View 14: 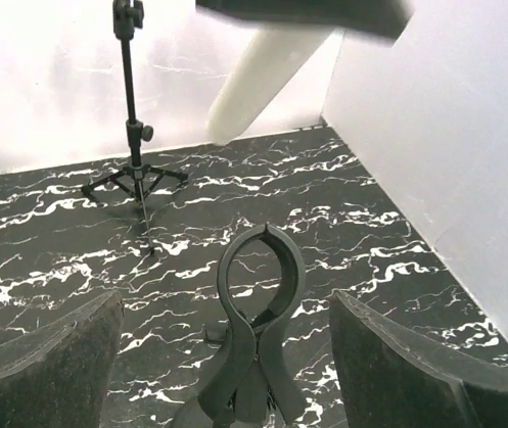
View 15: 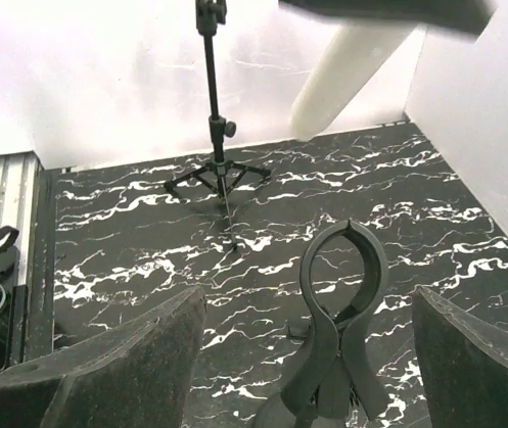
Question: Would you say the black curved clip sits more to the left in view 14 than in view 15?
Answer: yes

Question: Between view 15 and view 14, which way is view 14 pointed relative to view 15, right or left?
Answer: right

